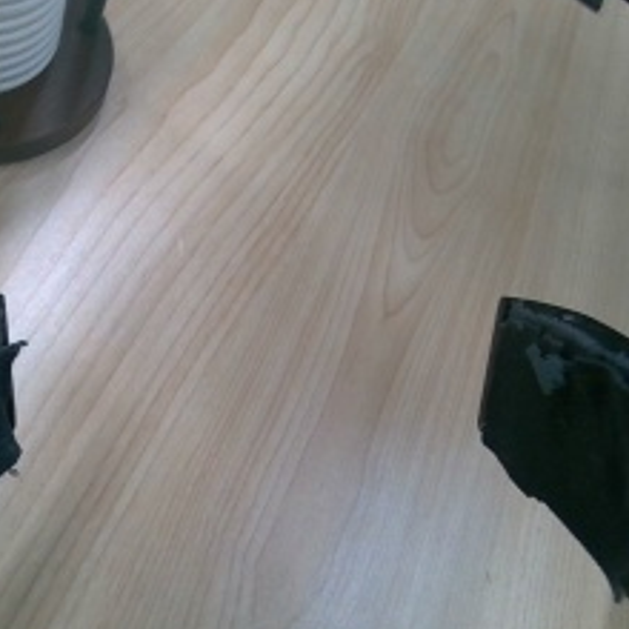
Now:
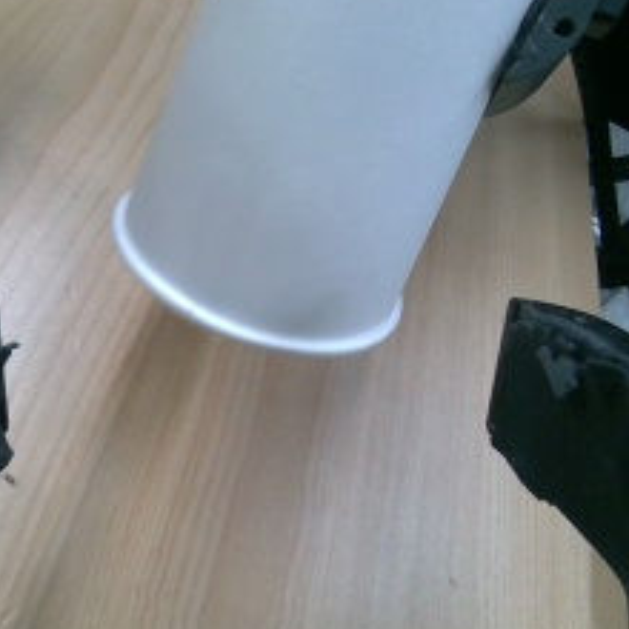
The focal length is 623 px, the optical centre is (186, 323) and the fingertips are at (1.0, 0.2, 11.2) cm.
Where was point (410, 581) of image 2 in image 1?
[450, 567]
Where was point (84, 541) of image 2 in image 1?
[162, 474]
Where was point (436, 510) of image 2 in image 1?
[483, 509]
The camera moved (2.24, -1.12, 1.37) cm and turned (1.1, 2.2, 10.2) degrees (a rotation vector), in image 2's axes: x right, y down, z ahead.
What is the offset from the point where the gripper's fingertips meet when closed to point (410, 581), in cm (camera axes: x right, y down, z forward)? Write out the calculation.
In image 1: (450, 567)
Lens distortion: small
Without the rotation = (450, 567) rotated by (-1.1, -2.2, -10.2) degrees = (463, 528)
Disparity in x = 463 − 410 = 53 px
Pixels from centre = 463 − 186 = 277 px
Depth = (focal length × move right − pixels from centre × move ahead) / disparity = (623 × 2.24 − 277 × 1.37) / 53 = (1395.52 − 379.49) / 53 = 1016.03 / 53 = 19.2 cm
Right of the camera = (x − centre x) × depth / focal length = (410 − 186) × 19.2 / 623 = 6.9 cm
Down from the camera = (y − centre y) × depth / focal length = (581 − 323) × 19.2 / 623 = 8.0 cm
Offset = (right, down, depth) − fingertips = (6.9, 8.0, 19.2) − (1.0, 0.2, 11.2) = (5.9, 7.8, 8.0) cm
Between the fingers? no
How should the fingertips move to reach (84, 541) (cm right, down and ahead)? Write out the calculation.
In image 1: (162, 474)
Lens distortion: small
Without the rotation = (162, 474) rotated by (-1.1, -2.2, -10.2) degrees = (166, 491)
Disparity in x = 166 − 84 = 82 px
Pixels from centre = 166 − 186 = -20 px
Depth = (focal length × move right − pixels from centre × move ahead) / disparity = (623 × 2.24 − (-20) × 1.37) / 82 = (1395.52 − (-27.4)) / 82 = 1422.92 / 82 = 17.4 cm
Right of the camera = (x − centre x) × depth / focal length = (84 − 186) × 17.4 / 623 = -2.8 cm
Down from the camera = (y − centre y) × depth / focal length = (541 − 323) × 17.4 / 623 = 6.1 cm
Offset = (right, down, depth) − fingertips = (-2.8, 6.1, 17.4) − (1.0, 0.2, 11.2) = (-3.8, 5.9, 6.2) cm
Between the fingers? no
